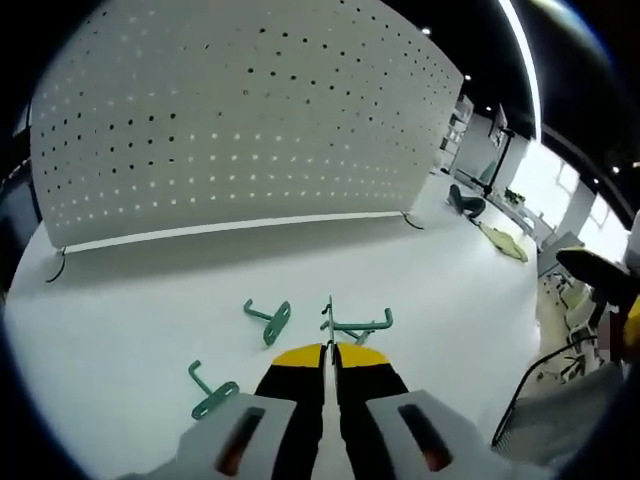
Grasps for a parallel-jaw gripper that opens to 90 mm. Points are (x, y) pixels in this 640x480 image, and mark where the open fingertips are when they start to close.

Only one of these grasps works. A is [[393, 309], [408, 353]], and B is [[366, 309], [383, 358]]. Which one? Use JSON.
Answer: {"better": "B", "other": "misses"}

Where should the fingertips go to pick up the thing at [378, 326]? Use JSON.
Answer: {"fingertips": [[313, 343], [393, 328]]}

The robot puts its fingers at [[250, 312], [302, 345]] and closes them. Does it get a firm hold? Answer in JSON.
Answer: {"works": true}

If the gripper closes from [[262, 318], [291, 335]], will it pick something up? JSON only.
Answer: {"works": true}

